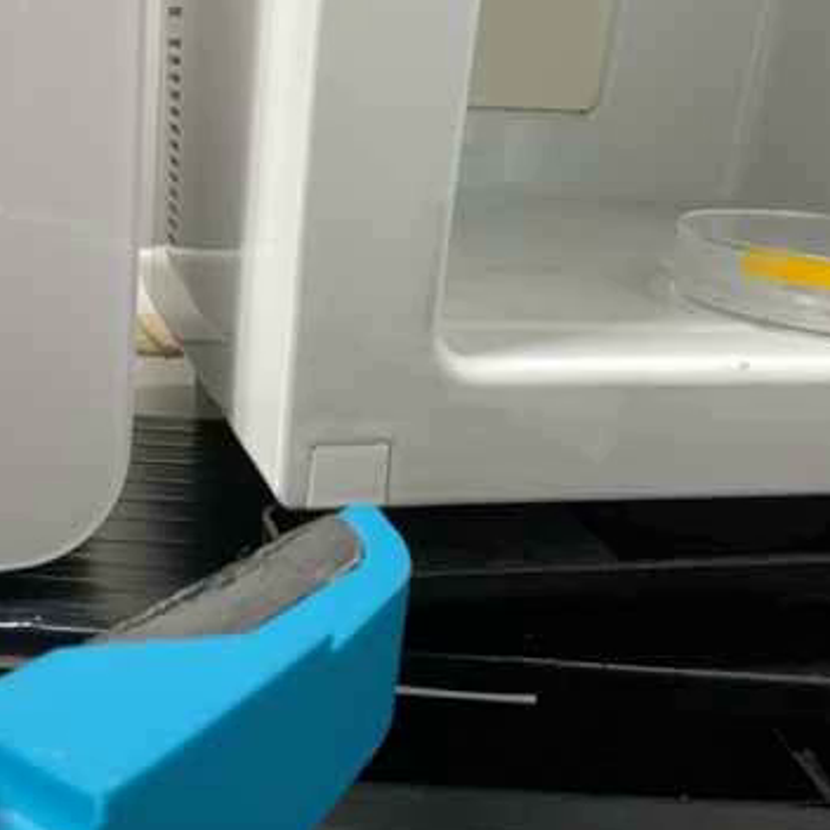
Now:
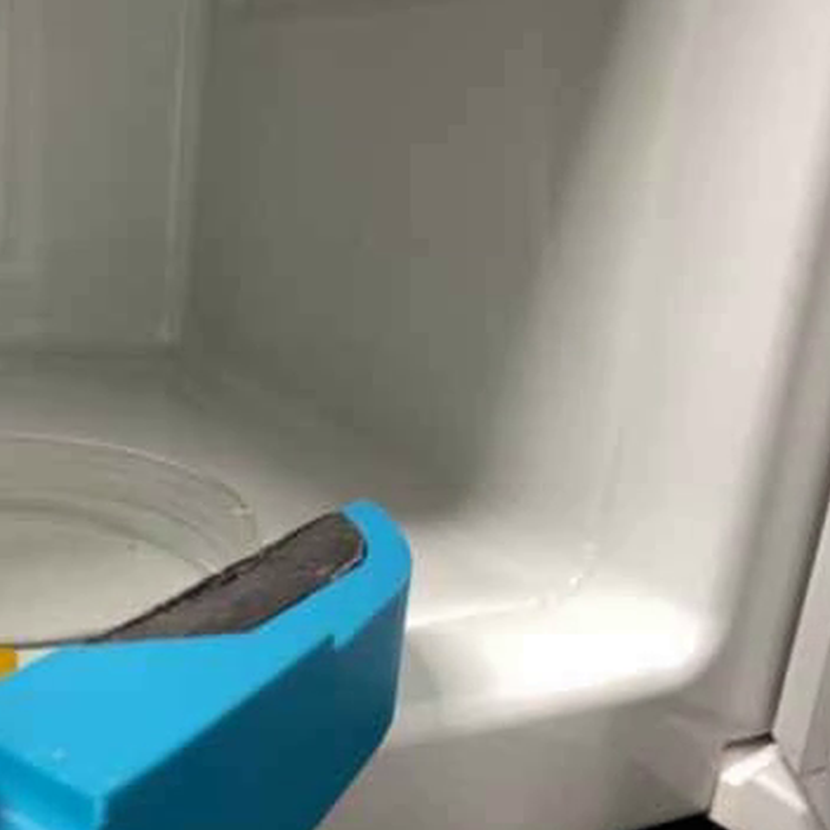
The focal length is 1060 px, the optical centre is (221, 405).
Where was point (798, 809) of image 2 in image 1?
out of view
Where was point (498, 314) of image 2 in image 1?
out of view
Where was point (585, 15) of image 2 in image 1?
out of view
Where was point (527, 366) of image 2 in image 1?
out of view
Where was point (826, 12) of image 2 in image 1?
out of view
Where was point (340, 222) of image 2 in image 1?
out of view
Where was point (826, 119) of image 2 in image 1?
out of view
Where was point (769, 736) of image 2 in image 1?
out of view
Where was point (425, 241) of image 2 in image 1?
out of view
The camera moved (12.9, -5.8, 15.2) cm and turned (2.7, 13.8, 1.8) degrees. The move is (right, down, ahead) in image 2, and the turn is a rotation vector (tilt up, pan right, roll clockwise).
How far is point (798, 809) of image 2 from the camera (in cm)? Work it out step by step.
Same point in image 1: out of view, so can't triangulate
Estimated depth ≈ 18.4 cm
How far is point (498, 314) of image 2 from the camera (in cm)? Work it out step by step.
Same point in image 1: out of view, so can't triangulate
Estimated depth ≈ 23.9 cm
